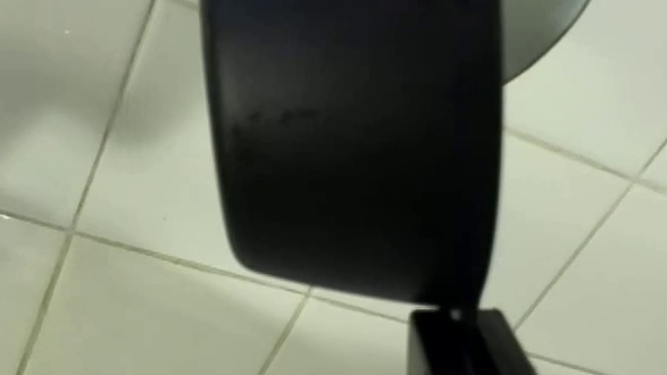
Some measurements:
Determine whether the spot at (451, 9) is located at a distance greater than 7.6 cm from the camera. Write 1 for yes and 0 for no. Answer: 1
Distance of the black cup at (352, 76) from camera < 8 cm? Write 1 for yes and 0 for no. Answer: 0
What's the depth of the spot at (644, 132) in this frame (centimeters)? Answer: 39 cm
